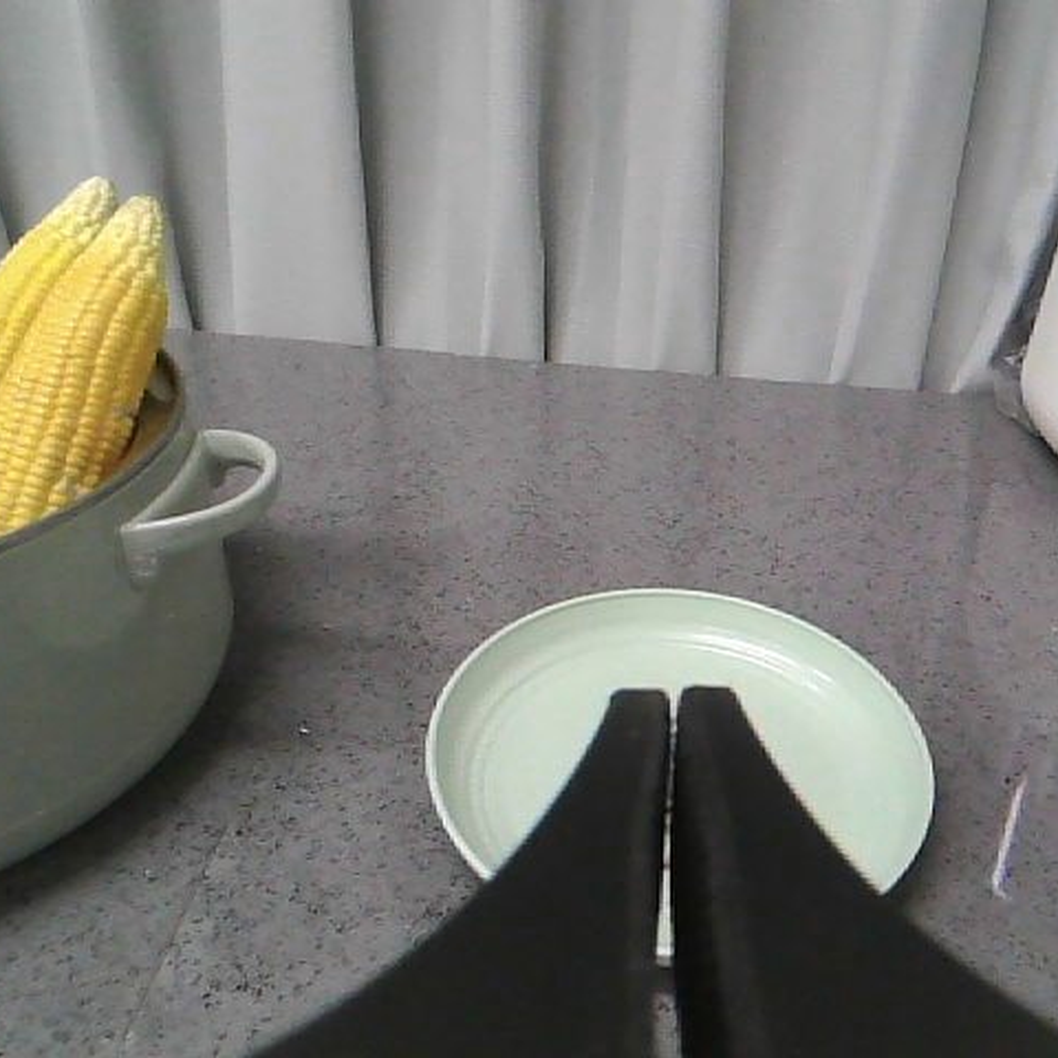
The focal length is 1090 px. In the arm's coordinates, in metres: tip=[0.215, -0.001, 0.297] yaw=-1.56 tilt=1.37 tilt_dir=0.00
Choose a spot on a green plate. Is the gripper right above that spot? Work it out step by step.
Green plate: at (523, 706)
Where the gripper would land: below the image
Gap right in the image ~ -0.049 m
Gap up in the image ~ 0.256 m
Image right, in the arm's axes = (cos(yaw), sin(yaw)) = (cos(-1.56), sin(-1.56)) = (0.011, -1.000)
Image up, in the arm's axes = (-sin(yaw), cos(yaw)) = (1.000, 0.011)
Move = gap right * image right + gap up * image up = -0.049 * (0.011, -1.000) + 0.256 * (1.000, 0.011) = (0.255, 0.052) m
New position = tip + move = (0.215, -0.001) + (0.255, 0.052) = (0.470, 0.051) m
Distance to move = sqrt(0.255**2 + 0.052**2) = 0.260 m
Lined up (within 0.02 m)? 0.260 >= 0.02, so no
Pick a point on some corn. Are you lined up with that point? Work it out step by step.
Corn: at (56, 424)
Where the gripper would land: below the image
Gap right in the image ~ -0.212 m
Gap up in the image ~ 0.251 m
Image right, in the arm's axes = (cos(yaw), sin(yaw)) = (cos(-1.56), sin(-1.56)) = (0.011, -1.000)
Image up, in the arm's axes = (-sin(yaw), cos(yaw)) = (1.000, 0.011)
Move = gap right * image right + gap up * image up = -0.212 * (0.011, -1.000) + 0.251 * (1.000, 0.011) = (0.249, 0.215) m
New position = tip + move = (0.215, -0.001) + (0.249, 0.215) = (0.464, 0.214) m
Distance to move = sqrt(0.249**2 + 0.215**2) = 0.329 m
Lined up (within 0.02 m)? 0.329 >= 0.02, so no
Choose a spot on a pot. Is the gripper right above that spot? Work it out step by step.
Pot: at (100, 605)
Where the gripper would land: below the image
Gap right in the image ~ -0.180 m
Gap up in the image ~ 0.197 m
Image right, in the arm's axes = (cos(yaw), sin(yaw)) = (cos(-1.56), sin(-1.56)) = (0.011, -1.000)
Image up, in the arm's axes = (-sin(yaw), cos(yaw)) = (1.000, 0.011)
Move = gap right * image right + gap up * image up = -0.180 * (0.011, -1.000) + 0.197 * (1.000, 0.011) = (0.195, 0.182) m
New position = tip + move = (0.215, -0.001) + (0.195, 0.182) = (0.410, 0.181) m
Distance to move = sqrt(0.195**2 + 0.182**2) = 0.267 m
Lined up (within 0.02 m)? 0.267 >= 0.02, so no
